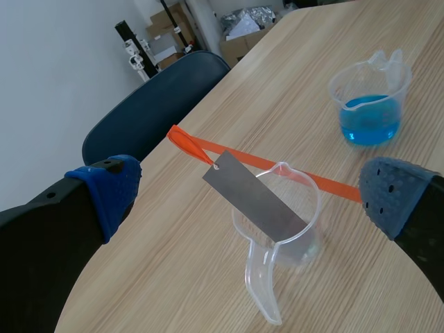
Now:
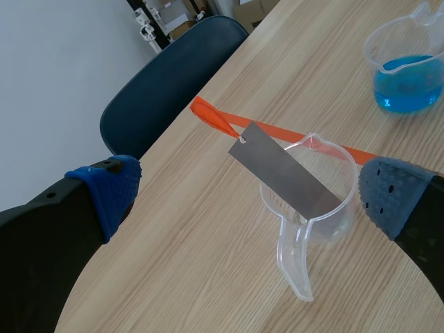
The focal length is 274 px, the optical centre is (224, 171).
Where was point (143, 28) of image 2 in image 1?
[133, 58]
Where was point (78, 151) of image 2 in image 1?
[58, 174]
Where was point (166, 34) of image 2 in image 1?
[154, 64]
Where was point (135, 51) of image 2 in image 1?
[123, 79]
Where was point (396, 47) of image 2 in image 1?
[358, 87]
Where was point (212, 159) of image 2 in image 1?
[191, 185]
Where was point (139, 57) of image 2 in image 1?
[127, 85]
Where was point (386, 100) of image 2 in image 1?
[351, 133]
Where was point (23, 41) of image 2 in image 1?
[12, 65]
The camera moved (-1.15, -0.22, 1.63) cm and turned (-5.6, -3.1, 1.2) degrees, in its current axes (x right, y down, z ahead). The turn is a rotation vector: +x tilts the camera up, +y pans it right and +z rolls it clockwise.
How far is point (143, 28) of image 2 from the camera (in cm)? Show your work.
Match in image 1: (133, 58)
Lens distortion: small
With the camera's turn undone = (133, 58) rotated by (5.6, 3.1, -1.2) degrees = (143, 29)
Shift in y = 29 - 28 = 1 px, too small to triangulate
Depth ≈ 164.8 cm
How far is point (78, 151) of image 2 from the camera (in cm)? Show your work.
Match in image 1: (58, 174)
Lens distortion: small
With the camera's turn undone = (58, 174) rotated by (5.6, 3.1, -1.2) degrees = (77, 151)
Shift in x = 77 - 78 = -1 px, too small to triangulate
Depth ≈ 115.2 cm
